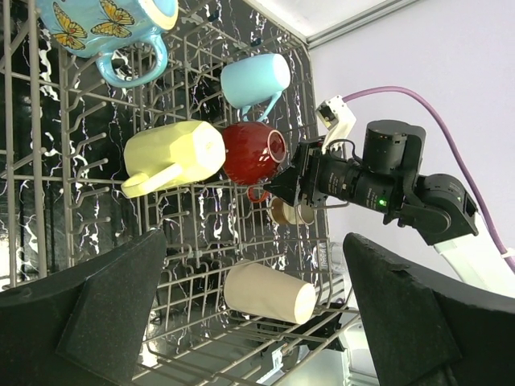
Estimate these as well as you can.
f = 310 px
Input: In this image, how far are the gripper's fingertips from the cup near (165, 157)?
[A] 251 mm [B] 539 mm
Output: [A]
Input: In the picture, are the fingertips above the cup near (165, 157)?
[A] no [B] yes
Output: [A]
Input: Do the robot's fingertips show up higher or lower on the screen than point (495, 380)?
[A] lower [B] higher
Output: [B]
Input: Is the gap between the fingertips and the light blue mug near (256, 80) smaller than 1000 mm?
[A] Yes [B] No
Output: [A]
